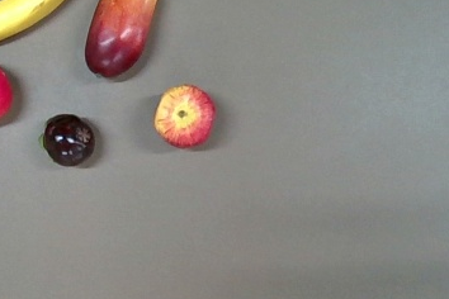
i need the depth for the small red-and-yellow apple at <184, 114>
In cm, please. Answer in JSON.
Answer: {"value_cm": 53.3}
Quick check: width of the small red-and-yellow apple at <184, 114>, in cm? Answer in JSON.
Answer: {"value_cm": 6.2}
